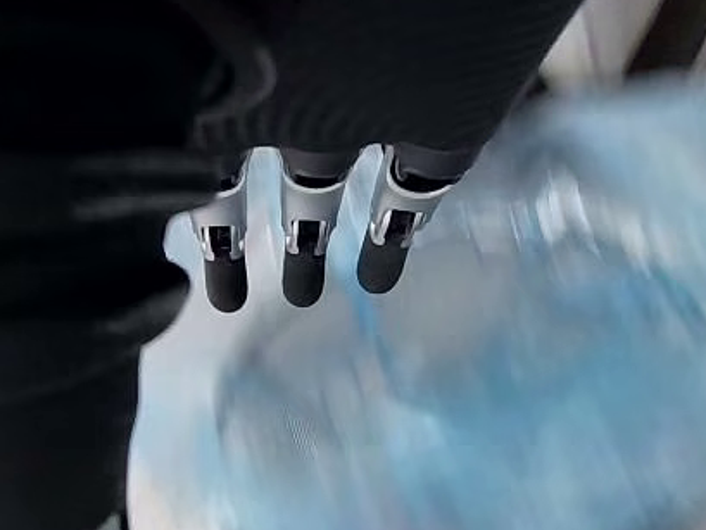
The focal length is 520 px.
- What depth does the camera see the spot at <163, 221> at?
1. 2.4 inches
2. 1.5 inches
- 1. 2.4 inches
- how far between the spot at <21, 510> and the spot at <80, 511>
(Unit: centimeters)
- 0.8 centimeters
